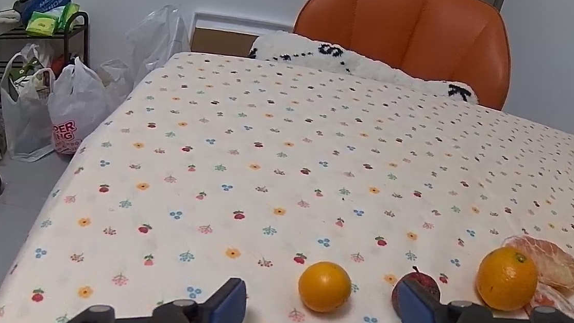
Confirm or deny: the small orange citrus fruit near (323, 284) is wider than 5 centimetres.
Nope

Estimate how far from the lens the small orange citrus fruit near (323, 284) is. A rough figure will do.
18 centimetres

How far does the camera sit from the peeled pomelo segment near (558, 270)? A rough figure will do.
23 centimetres

